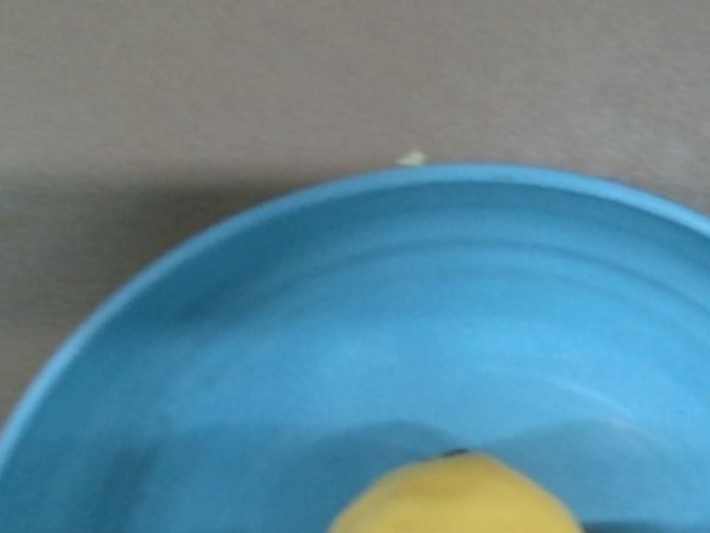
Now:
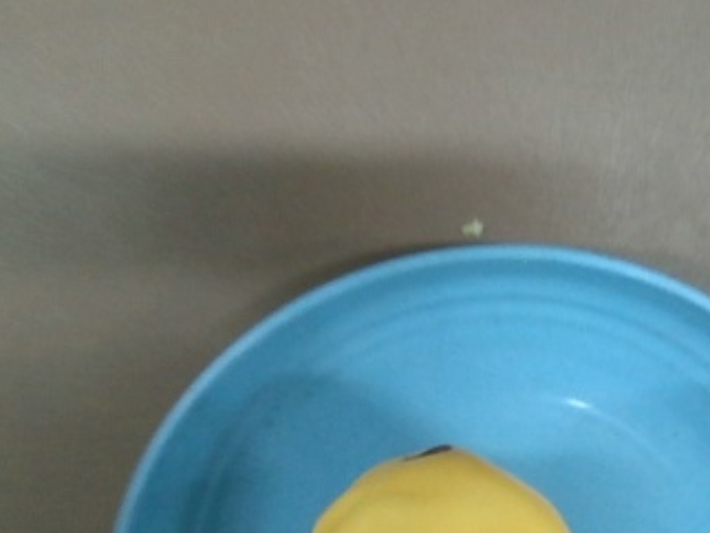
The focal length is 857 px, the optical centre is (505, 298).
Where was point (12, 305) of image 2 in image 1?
out of view
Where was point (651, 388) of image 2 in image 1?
[650, 354]
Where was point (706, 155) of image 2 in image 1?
[706, 56]
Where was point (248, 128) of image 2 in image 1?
[121, 45]
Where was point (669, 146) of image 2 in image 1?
[658, 46]
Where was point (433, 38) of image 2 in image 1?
out of view
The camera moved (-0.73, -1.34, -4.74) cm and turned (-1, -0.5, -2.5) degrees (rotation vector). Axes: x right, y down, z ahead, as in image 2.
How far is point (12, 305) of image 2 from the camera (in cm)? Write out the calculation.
Same point in image 1: out of view, so can't triangulate
Depth: about 22.1 cm
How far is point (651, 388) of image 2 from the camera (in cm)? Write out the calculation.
Same point in image 1: (650, 354)
Lens distortion: small
Without the rotation = (650, 354) rotated by (1, 0.5, 2.5) degrees = (655, 346)
Disparity in y = 346 - 388 = -42 px
Pixels from centre = 346 - 298 = 48 px
Depth = (focal length * move down - pixels from centre * move ahead) / disparity = (857 * (-1.34) - 48 * (-4.74)) / (-42) = (-1148.38 - (-227.52)) / (-42) = -920.86 / (-42) = 21.9 cm
